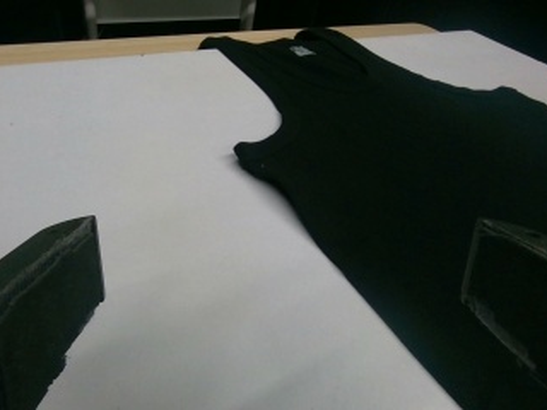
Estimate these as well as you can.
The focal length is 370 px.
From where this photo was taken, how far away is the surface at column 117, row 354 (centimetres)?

About 15.7 centimetres from the camera.

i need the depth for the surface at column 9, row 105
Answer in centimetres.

26.6 centimetres, roughly.

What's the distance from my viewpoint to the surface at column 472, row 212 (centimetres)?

Roughly 28.1 centimetres.

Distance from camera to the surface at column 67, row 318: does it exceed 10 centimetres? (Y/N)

N.

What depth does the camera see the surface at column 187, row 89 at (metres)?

0.335 metres, roughly.

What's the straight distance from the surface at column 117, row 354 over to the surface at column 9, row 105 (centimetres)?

About 22.1 centimetres.

